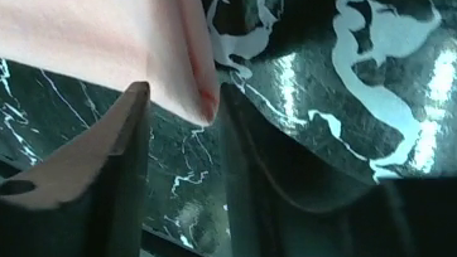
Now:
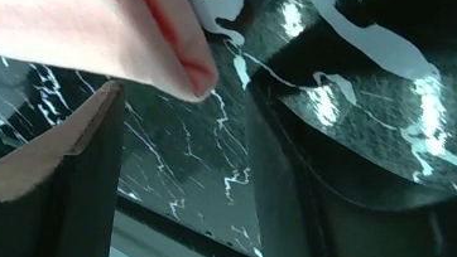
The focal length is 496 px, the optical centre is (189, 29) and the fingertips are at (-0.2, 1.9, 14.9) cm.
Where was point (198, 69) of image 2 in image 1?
[210, 98]
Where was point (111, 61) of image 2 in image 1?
[120, 79]
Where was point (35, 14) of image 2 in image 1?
[38, 21]
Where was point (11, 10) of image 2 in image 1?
[8, 13]
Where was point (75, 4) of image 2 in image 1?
[92, 22]
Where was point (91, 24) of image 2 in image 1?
[107, 43]
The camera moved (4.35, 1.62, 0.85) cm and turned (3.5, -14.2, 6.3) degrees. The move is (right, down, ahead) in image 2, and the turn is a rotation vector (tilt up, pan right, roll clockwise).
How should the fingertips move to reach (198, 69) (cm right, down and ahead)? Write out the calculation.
In image 1: (210, 98)
Lens distortion: small
Without the rotation = (210, 98) rotated by (-3.5, 14.2, -6.3) degrees = (348, 123)
Disparity in x = 348 - 198 = 150 px
Pixels from centre = 348 - 189 = 159 px
Depth = (focal length * move right - pixels from centre * move ahead) / disparity = (496 * 4.35 - 159 * 0.85) / 150 = (2157.6 - 135.15) / 150 = 2022.45 / 150 = 13.5 cm
Right of the camera = (x - centre x) * depth / focal length = (198 - 189) * 13.5 / 496 = 0.2 cm
Down from the camera = (y - centre y) * depth / focal length = (69 - 29) * 13.5 / 496 = 1.1 cm
From the fingertips = (right, down, depth) - fingertips = (0.2, 1.1, 13.5) - (-0.2, 1.9, 14.9) = (0.4, -0.8, -1.4) cm
Is that point where the fingertips would close? maybe
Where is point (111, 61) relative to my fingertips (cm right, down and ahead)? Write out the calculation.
In image 1: (120, 79)
Lens distortion: small
Without the rotation = (120, 79) rotated by (-3.5, 14.2, -6.3) degrees = (251, 110)
Disparity in x = 251 - 111 = 140 px
Pixels from centre = 251 - 189 = 62 px
Depth = (focal length * move right - pixels from centre * move ahead) / disparity = (496 * 4.35 - 62 * 0.85) / 140 = (2157.6 - 52.7) / 140 = 2104.9 / 140 = 15.0 cm
Right of the camera = (x - centre x) * depth / focal length = (111 - 189) * 15.0 / 496 = -2.4 cm
Down from the camera = (y - centre y) * depth / focal length = (61 - 29) * 15.0 / 496 = 1.0 cm
From the fingertips = (right, down, depth) - fingertips = (-2.4, 1.0, 15.0) - (-0.2, 1.9, 14.9) = (-2.2, -0.9, 0.1) cm
Is that point where the fingertips would close? maybe
